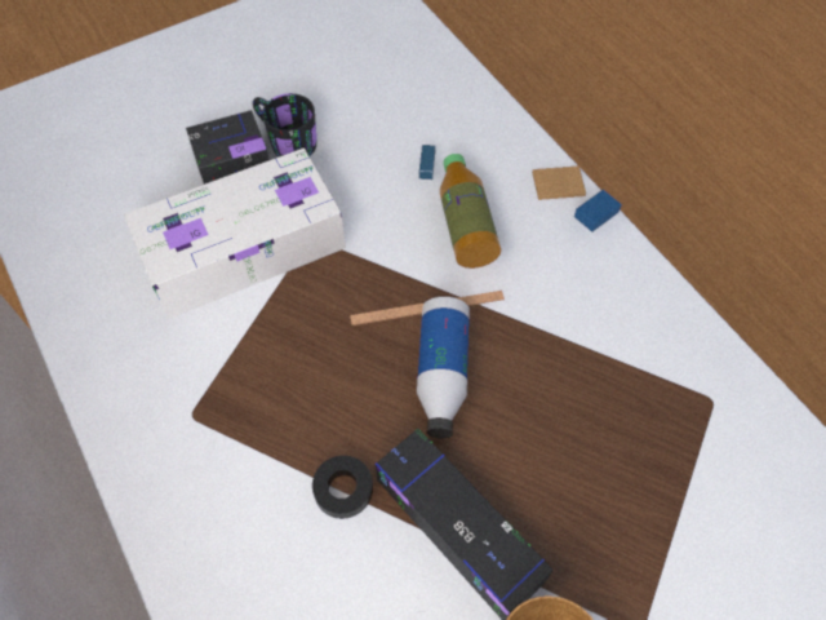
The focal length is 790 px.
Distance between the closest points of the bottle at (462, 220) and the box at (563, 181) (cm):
8.0 cm
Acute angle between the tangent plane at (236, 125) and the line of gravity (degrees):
90 deg
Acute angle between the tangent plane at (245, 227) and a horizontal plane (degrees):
0 deg
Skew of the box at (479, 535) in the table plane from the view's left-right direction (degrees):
48 deg
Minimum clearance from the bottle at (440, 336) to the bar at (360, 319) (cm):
1.2 cm
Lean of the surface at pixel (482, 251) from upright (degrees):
0 deg
